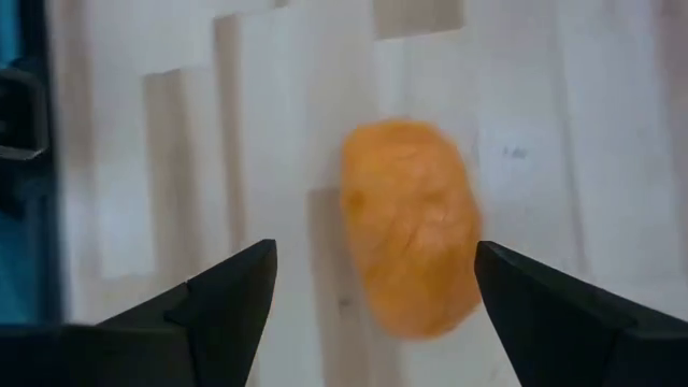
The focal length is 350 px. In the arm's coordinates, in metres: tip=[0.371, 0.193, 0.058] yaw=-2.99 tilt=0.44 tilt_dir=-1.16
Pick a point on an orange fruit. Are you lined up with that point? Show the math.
Orange fruit: at (412, 225)
Going straight down, the gripper lands at: (379, 248)
Error right in the image ≈ 0.012 m
Error up in the image ≈ 0.009 m
Image right, in the arm's axes = (cos(yaw), sin(yaw)) = (cos(-2.99), sin(-2.99)) = (-0.989, -0.151)
Image up, in the arm's axes = (-sin(yaw), cos(yaw)) = (0.151, -0.989)
Move = error right × image right + error up × image up = 0.012 × (-0.989, -0.151) + 0.009 × (0.151, -0.989) = (-0.011, -0.011) m
Goal = tip + move = (0.371, 0.193) + (-0.011, -0.011) = (0.360, 0.182) m
Distance to move = √((-0.011)² + (-0.011)²) = 0.016 m
Lined up (within 0.02 m)? 0.016 < 0.02, so yes
